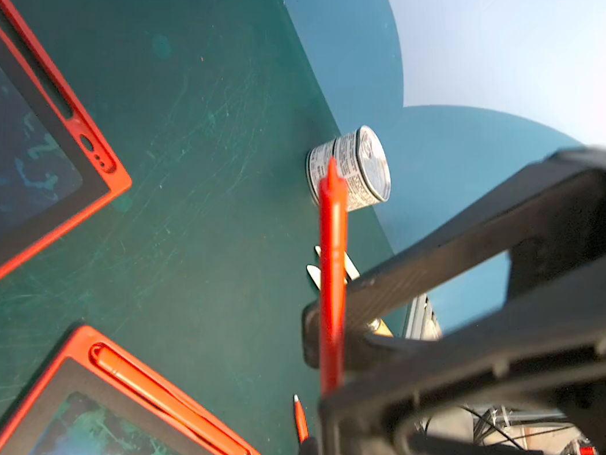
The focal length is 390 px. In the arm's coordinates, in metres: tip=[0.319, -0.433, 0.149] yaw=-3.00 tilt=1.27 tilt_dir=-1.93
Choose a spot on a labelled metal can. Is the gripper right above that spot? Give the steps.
Labelled metal can: pixel (356, 149)
Going straight down, the gripper lands at: (328, 438)
Error right in the image ≈ 0.160 m
Error up in the image ≈ 0.227 m
Image right, in the arm's axes = (cos(yaw), sin(yaw)) = (cos(-3.00), sin(-3.00)) = (-0.990, -0.141)
Image up, in the arm's axes = (-sin(yaw), cos(yaw)) = (0.141, -0.990)
Move = error right * image right + error up * image up = 0.160 * (-0.990, -0.141) + 0.227 * (0.141, -0.990) = (-0.126, -0.247) m
New position = tip + move = (0.319, -0.433) + (-0.126, -0.247) = (0.193, -0.680) m
Length of the move = sqrt((-0.126)^2 + (-0.247)^2) = 0.277 m
Lined up (within 0.02 m)? 0.277 >= 0.02, so no
